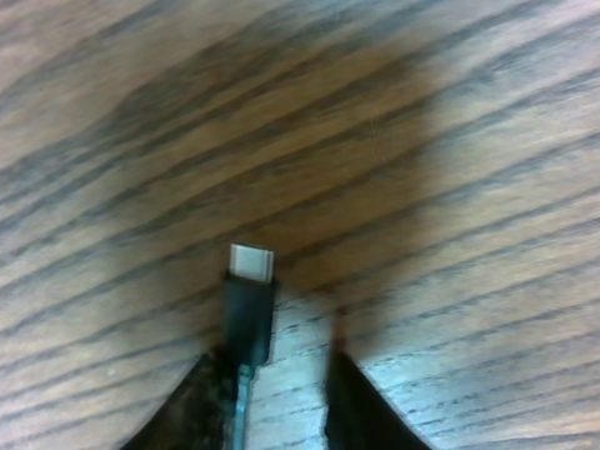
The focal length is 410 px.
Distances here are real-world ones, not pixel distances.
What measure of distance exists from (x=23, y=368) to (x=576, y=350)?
0.13 meters

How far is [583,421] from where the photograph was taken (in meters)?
0.10

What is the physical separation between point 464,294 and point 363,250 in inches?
0.98

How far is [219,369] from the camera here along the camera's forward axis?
8.1cm

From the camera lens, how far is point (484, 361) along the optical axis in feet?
0.32

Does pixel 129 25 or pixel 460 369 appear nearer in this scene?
pixel 129 25

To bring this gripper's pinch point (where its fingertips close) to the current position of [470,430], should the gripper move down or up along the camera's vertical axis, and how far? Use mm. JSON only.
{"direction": "down", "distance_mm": 17}

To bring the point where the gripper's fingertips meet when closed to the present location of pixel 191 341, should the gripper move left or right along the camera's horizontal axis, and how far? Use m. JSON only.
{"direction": "left", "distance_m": 0.022}

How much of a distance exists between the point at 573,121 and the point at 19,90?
10.7 cm

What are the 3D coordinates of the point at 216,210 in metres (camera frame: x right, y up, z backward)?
(-0.018, 0.003, -0.085)

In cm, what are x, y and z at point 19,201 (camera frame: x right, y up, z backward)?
(-6.1, 0.5, -8.5)

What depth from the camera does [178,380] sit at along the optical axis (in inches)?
3.93

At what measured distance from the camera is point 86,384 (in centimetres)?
10.1

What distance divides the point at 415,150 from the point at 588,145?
3.3 centimetres

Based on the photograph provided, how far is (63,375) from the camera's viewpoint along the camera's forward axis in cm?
10.0

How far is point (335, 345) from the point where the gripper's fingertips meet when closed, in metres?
0.01

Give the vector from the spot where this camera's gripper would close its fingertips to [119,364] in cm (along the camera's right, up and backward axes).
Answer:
(-4.1, 0.0, -0.4)

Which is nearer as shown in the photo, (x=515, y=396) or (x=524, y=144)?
(x=524, y=144)

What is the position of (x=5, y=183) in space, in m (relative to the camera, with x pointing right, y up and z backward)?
(-0.063, 0.009, -0.084)

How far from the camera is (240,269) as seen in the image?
8.9cm

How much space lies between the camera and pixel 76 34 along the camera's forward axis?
74 mm

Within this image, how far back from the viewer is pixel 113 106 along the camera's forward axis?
78 millimetres

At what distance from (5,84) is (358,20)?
6.9 centimetres

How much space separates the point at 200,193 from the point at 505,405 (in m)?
0.09
